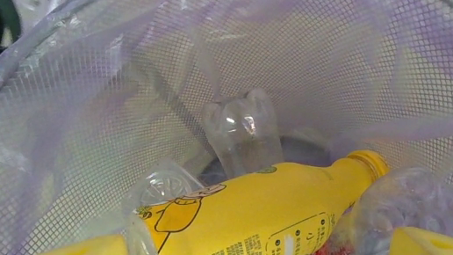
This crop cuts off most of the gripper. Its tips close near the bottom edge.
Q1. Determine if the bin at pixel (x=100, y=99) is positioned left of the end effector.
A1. yes

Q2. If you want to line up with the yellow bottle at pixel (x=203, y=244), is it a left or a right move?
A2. left

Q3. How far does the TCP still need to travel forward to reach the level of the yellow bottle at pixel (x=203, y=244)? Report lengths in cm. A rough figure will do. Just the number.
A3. 7

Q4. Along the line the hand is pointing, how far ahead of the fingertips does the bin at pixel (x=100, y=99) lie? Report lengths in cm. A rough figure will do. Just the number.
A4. 13

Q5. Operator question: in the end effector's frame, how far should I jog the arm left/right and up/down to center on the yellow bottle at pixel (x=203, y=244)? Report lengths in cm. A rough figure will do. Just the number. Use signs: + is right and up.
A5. [-3, -7]

